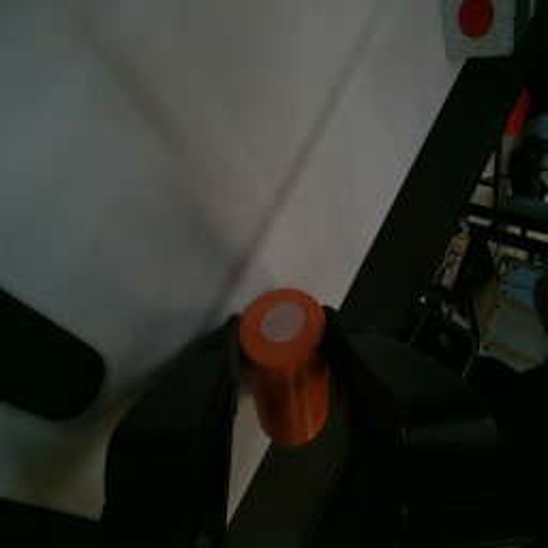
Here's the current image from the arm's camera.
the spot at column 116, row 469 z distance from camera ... 2.7 inches.
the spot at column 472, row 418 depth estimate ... 2.8 inches.
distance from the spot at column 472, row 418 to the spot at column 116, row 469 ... 3.0 inches.
